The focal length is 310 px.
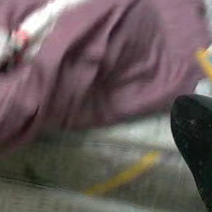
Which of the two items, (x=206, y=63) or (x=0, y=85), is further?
(x=206, y=63)

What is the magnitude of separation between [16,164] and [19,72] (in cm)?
10.2

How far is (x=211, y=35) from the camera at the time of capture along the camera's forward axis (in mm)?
496

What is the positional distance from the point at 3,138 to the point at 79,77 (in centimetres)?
8.7

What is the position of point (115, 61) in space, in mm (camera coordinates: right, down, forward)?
(10, -45, 308)

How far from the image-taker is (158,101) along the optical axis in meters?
0.341

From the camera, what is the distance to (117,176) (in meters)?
0.319

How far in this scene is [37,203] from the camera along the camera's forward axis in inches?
13.69

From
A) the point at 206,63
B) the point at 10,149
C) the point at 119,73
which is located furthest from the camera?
the point at 206,63

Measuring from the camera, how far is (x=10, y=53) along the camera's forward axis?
1.068 feet

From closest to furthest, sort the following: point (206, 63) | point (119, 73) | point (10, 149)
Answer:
point (10, 149), point (119, 73), point (206, 63)

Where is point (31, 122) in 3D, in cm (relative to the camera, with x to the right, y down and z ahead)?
(-6.5, 1.5, 25.9)

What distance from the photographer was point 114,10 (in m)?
0.303

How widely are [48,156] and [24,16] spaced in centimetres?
17.8

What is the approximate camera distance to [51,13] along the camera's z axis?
35.7cm

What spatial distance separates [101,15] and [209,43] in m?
0.236

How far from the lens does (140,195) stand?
326 mm

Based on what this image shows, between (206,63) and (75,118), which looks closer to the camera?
(75,118)

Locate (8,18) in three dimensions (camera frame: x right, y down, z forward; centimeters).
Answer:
(-12.0, -10.8, 35.2)

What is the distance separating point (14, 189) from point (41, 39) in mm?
176

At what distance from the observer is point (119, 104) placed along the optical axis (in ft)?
1.092

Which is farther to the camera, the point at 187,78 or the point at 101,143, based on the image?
the point at 187,78

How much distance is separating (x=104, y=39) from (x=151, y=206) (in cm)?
17.8
